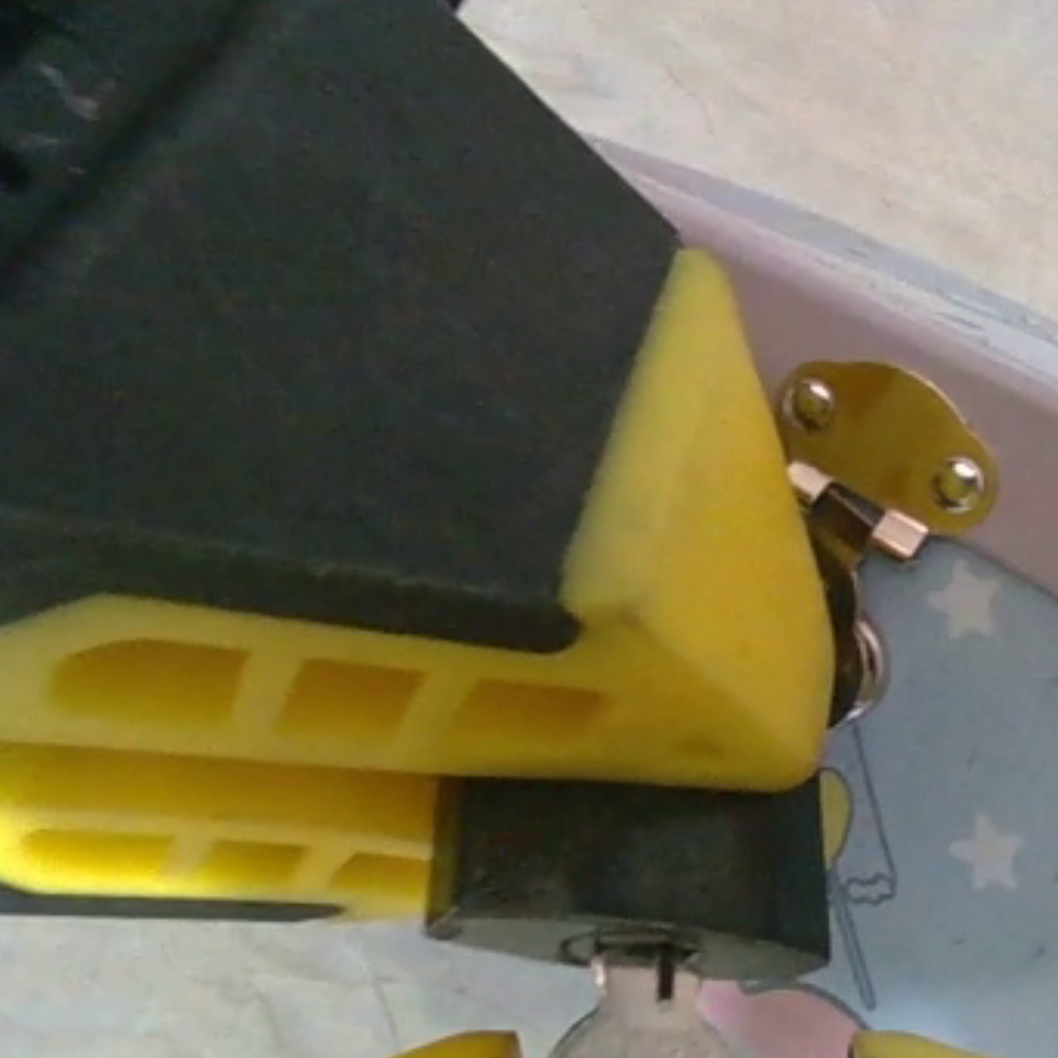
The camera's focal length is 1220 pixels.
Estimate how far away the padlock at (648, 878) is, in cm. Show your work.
Actual span ~ 3.1 cm
Opposite edges: (434, 878), (827, 878)
Span in pixels = 827 - 434 = 393 px
Depth = focal length * actual span / span in pixels = 1220 * 3.1 / 393 = 9.6 cm
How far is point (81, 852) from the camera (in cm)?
9.1
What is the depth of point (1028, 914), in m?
0.107
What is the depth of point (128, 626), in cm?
6.2
